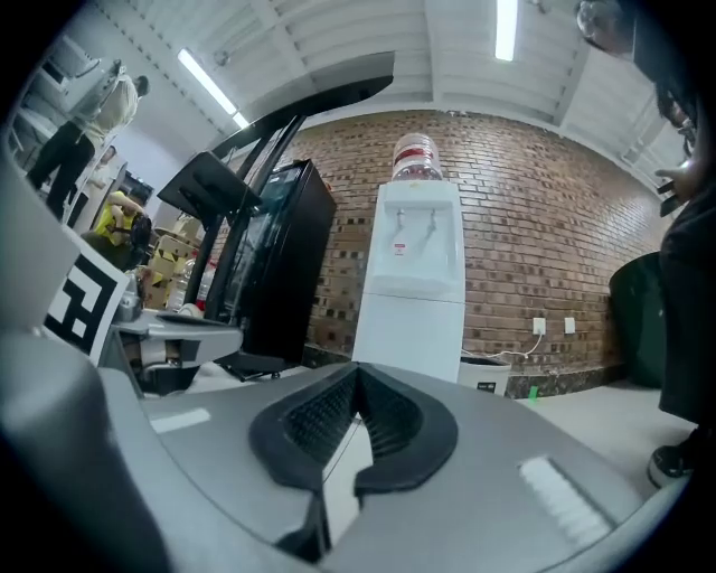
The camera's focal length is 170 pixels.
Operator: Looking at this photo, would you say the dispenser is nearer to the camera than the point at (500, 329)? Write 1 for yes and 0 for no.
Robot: 1
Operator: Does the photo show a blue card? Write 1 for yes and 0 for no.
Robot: 0
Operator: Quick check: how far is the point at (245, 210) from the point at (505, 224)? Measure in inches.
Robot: approximately 51 inches
